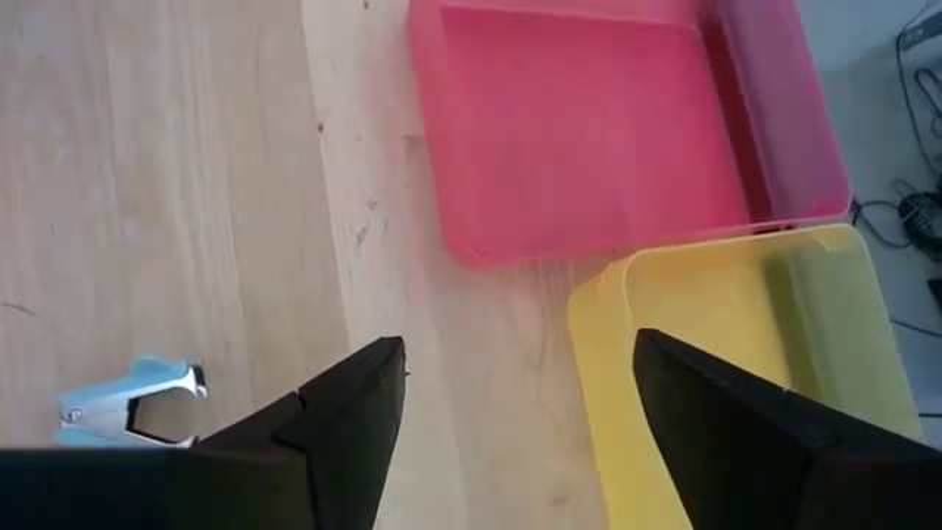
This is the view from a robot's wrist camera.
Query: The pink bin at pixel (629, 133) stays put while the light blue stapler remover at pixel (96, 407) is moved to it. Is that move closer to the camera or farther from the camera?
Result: farther
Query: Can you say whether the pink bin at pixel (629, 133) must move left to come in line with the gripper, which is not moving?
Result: yes
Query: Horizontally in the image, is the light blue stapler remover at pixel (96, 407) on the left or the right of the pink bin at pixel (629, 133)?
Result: left
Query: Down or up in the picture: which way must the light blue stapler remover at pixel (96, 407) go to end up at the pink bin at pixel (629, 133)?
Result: up
